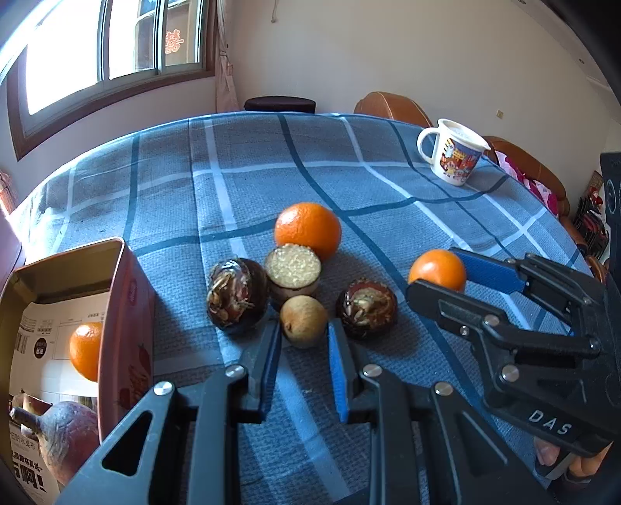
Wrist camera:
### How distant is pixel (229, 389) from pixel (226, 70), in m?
About 2.398m

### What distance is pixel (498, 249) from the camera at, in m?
About 0.229m

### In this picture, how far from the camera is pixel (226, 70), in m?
About 1.507m

